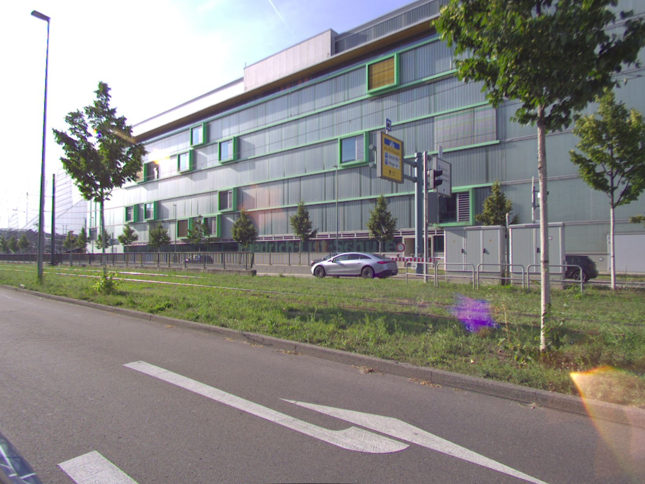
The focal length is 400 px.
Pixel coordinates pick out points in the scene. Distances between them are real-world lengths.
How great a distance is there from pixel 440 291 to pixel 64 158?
504 inches

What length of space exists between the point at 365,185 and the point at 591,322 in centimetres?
3719

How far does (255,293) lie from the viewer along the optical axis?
1408 cm

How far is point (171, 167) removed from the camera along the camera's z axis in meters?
69.2

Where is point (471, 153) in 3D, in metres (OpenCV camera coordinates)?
(13.54, -7.87, 36.97)

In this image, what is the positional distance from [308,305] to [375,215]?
27.1 m

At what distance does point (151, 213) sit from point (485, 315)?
7155 cm

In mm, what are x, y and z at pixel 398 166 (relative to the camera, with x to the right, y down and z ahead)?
(4156, -4018, 22145)

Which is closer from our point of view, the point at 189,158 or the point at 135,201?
the point at 189,158

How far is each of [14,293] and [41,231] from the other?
2429 millimetres

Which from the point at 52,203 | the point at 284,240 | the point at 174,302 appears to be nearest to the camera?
the point at 174,302

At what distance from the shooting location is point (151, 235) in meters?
61.4

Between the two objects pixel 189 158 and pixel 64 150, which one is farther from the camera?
pixel 189 158

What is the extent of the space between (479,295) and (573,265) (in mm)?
2825

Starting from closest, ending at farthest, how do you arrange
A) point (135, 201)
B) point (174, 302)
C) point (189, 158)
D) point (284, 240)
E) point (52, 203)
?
point (174, 302) → point (52, 203) → point (284, 240) → point (189, 158) → point (135, 201)

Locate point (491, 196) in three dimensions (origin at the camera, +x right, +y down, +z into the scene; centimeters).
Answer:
(1479, -388, 3559)

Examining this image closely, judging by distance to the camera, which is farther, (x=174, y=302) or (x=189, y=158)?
(x=189, y=158)

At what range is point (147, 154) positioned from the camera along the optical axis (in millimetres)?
13179

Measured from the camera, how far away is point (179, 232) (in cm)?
6597

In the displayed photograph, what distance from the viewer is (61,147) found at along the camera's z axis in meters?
12.1

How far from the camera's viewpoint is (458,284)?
52.3ft

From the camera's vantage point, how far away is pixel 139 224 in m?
75.8

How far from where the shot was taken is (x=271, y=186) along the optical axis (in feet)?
175
